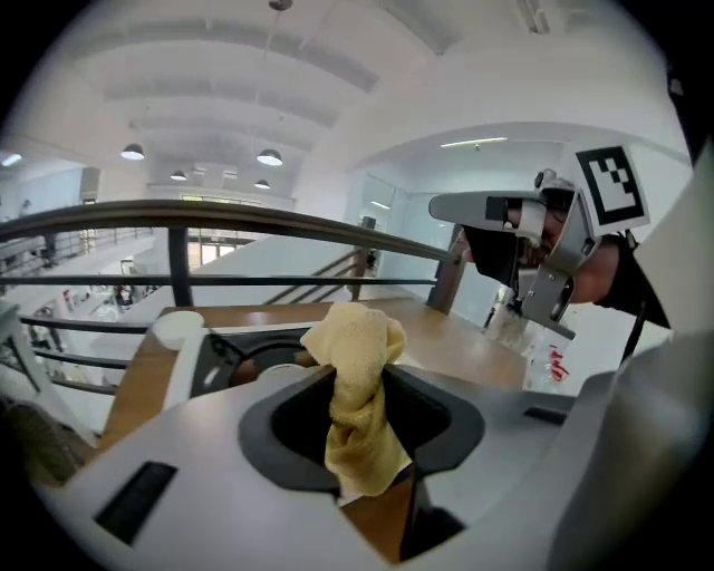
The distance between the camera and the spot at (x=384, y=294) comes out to 344 centimeters.
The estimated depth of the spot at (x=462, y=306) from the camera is 302 centimeters.
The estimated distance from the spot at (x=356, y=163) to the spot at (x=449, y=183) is 210 centimeters.
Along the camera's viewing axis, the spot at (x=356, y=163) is 243 centimeters out.
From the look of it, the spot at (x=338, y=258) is 239 centimeters from the camera.
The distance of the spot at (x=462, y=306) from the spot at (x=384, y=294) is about 160 centimeters.
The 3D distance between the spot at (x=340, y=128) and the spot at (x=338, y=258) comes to 306 centimeters.
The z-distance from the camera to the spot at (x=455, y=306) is 313 centimeters.
